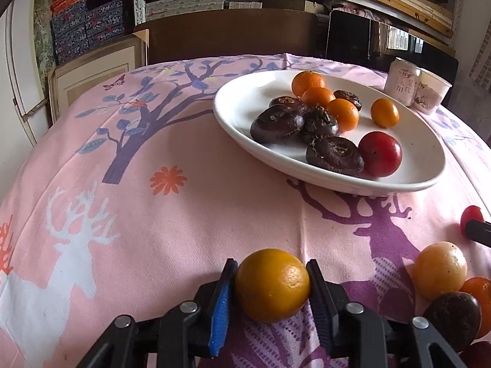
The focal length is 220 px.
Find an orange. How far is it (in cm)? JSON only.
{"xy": [273, 285], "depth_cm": 9.0}
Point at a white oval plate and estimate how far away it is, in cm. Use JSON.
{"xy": [419, 161], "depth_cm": 20.0}
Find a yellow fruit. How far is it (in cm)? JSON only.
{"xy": [440, 271], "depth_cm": 10.5}
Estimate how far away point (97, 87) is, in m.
0.343
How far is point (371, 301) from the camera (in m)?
0.119
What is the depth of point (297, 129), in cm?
17.5
